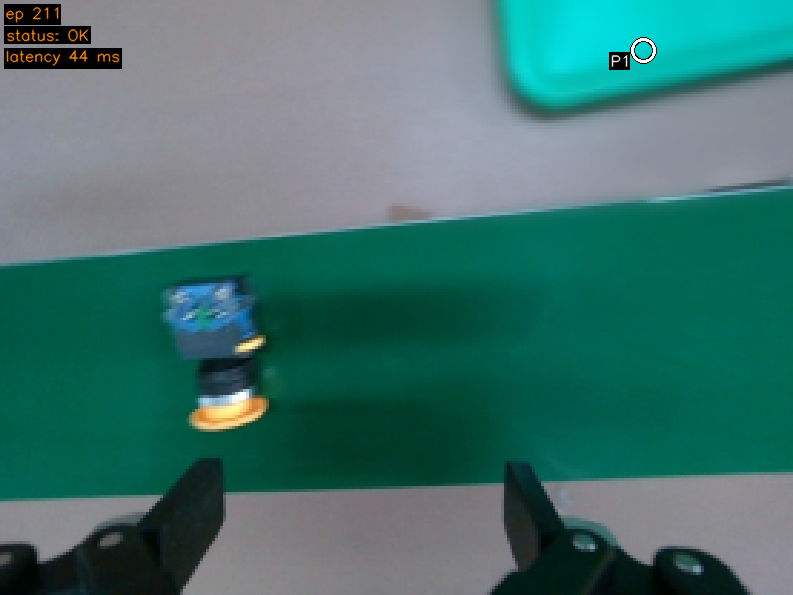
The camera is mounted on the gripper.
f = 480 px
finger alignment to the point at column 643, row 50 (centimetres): right: 15.8, then up: 19.3
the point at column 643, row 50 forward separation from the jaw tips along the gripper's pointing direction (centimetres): 14.1
